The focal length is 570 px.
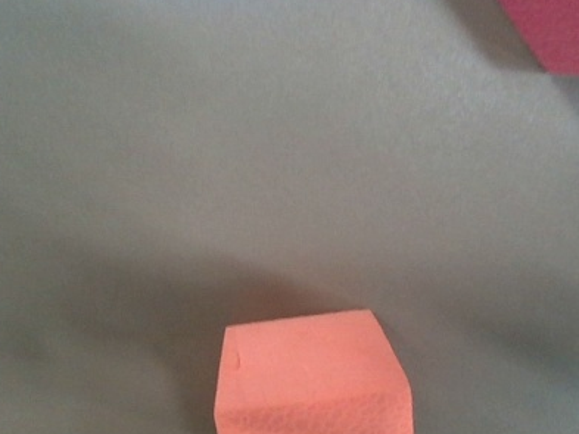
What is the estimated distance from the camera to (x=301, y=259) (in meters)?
0.217

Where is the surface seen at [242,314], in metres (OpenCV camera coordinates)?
(-0.018, 0.038, 0.221)

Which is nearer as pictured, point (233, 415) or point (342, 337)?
point (233, 415)

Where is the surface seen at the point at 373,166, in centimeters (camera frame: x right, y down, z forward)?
(3.1, -1.8, 21.0)

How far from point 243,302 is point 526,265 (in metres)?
0.113

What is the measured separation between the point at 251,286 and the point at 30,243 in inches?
3.21

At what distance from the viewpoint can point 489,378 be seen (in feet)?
0.766

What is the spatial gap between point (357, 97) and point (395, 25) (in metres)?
0.027

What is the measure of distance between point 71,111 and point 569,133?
0.178m

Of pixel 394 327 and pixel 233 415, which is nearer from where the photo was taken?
pixel 233 415

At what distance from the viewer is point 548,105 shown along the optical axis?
0.208 metres

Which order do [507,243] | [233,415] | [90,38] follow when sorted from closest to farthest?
1. [233,415]
2. [90,38]
3. [507,243]

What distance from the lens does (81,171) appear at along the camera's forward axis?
8.09 inches

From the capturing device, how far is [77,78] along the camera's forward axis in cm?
19.8

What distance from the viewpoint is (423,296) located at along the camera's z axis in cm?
22.3

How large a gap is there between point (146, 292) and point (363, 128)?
0.101 metres

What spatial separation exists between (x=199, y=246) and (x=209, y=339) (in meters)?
0.038

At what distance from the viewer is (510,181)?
0.214 meters

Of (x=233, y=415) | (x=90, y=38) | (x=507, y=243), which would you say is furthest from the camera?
(x=507, y=243)

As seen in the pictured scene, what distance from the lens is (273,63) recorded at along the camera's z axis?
200 millimetres

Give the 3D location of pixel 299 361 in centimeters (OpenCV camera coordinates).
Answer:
(0.3, 4.7, 18.4)

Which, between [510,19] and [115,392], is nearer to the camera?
[510,19]

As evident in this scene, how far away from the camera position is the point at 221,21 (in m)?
0.196
